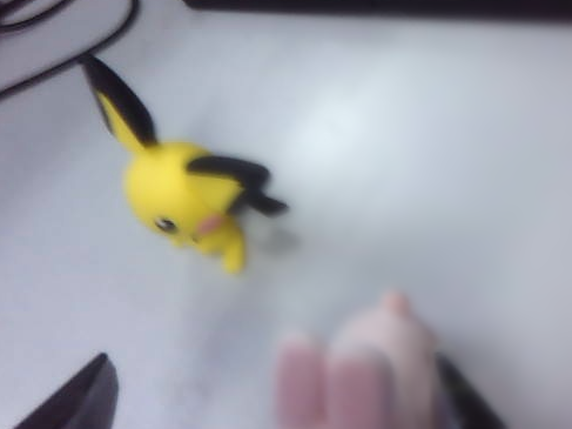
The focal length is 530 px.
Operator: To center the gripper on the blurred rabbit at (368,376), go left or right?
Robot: right
